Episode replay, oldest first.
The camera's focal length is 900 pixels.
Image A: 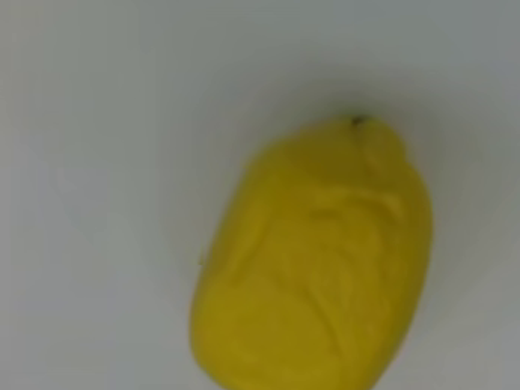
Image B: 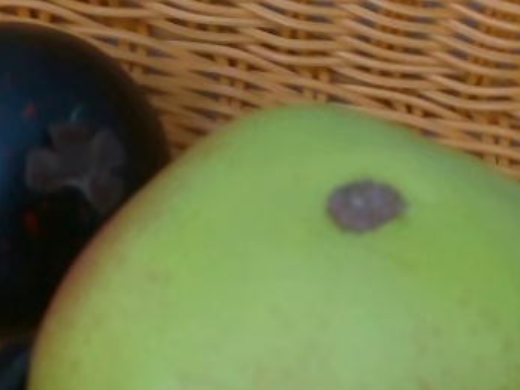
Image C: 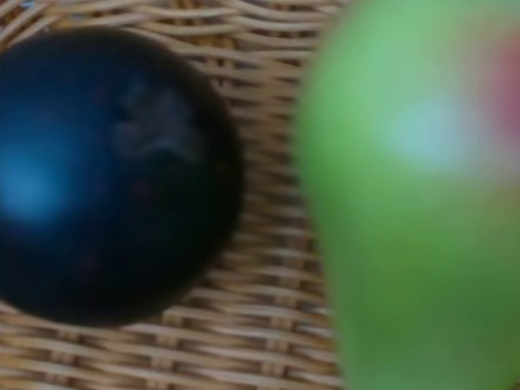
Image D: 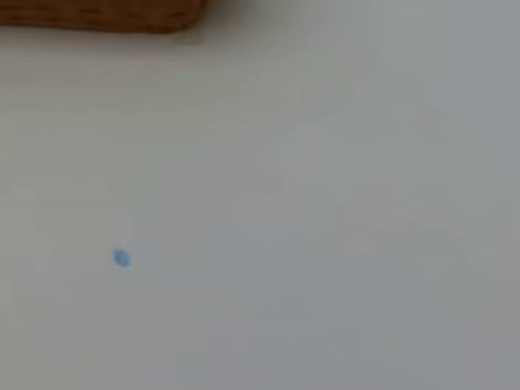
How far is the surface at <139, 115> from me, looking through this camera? ~0.506 metres
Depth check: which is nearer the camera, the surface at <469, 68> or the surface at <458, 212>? The surface at <458, 212>
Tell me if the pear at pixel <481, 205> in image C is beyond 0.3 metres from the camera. No
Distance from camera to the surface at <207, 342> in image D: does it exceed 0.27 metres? Yes
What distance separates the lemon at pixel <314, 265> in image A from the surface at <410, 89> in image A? ~0.076 metres
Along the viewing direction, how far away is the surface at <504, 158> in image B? ~0.229 metres
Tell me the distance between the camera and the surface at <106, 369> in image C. ~0.216 metres
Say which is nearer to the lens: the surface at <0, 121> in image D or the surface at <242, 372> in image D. The surface at <242, 372> in image D
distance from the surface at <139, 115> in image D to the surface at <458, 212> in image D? ~0.182 metres
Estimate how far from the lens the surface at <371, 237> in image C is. ~0.168 metres
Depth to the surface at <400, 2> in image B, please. ~0.212 metres
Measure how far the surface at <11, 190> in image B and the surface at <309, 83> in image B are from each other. ~0.094 metres
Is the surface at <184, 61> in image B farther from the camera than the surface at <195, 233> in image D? No
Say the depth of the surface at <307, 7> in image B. ~0.216 metres
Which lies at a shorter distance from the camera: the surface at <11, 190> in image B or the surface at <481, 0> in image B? The surface at <11, 190> in image B
